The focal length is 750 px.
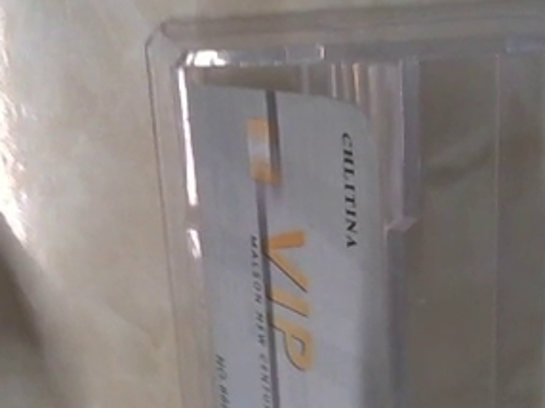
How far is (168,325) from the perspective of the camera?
0.565 feet

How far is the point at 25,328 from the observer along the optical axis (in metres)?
0.178

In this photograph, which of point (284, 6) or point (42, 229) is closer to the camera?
point (284, 6)

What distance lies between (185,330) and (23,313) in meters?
0.040

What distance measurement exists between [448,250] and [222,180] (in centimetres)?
4.9

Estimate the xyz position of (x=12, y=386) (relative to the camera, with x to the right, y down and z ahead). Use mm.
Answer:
(-65, 45, 184)

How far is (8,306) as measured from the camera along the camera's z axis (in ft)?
0.581

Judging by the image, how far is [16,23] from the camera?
15.6 cm

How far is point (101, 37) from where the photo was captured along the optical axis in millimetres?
155

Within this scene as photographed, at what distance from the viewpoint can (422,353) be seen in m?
0.165

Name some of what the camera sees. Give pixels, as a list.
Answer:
- pale credit card (302,275)

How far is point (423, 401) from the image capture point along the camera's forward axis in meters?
0.169

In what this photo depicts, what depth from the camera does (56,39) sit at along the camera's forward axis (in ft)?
0.512

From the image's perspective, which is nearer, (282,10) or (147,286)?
(282,10)

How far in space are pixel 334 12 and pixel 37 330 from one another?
0.102 metres

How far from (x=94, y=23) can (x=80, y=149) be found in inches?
1.09

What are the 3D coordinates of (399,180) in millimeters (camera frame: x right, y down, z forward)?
(26, -5, 155)
